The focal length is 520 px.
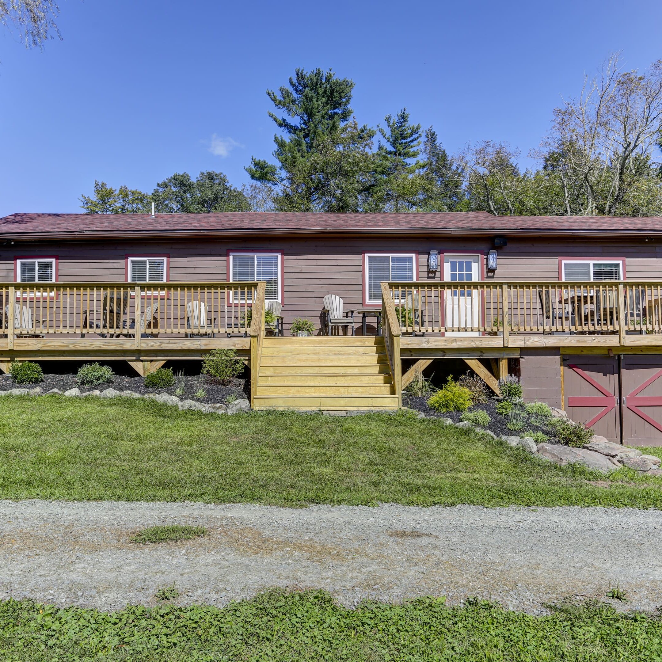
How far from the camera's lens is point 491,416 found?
8.52 metres

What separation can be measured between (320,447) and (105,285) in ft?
18.4

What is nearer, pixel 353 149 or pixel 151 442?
pixel 151 442

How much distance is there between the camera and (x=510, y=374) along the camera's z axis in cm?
994

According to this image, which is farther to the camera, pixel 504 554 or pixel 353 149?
pixel 353 149

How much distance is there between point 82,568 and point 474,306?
312 inches

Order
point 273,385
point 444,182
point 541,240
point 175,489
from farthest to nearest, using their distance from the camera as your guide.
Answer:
point 444,182 > point 541,240 > point 273,385 > point 175,489

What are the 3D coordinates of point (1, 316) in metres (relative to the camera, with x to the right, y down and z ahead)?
(-6.74, -0.29, 10.62)

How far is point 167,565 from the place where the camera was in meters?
3.33

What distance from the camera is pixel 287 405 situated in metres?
8.42

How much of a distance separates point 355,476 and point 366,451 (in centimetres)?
90

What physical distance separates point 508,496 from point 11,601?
4.25 meters

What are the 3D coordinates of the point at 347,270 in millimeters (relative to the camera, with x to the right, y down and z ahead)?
(403, -1487, 12773)

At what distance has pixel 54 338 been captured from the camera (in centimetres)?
1019

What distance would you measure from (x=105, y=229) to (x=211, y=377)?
215 inches

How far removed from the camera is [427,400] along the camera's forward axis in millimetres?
8836

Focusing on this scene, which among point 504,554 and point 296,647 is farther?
point 504,554

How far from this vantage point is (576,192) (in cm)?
2895

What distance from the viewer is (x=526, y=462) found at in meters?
6.54

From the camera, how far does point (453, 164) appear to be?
3488 centimetres

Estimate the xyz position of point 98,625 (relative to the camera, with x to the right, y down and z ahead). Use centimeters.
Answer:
(-118, 149, 263)

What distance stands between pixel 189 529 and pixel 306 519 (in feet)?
3.13

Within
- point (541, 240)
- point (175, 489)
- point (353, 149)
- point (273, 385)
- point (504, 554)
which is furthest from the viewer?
point (353, 149)
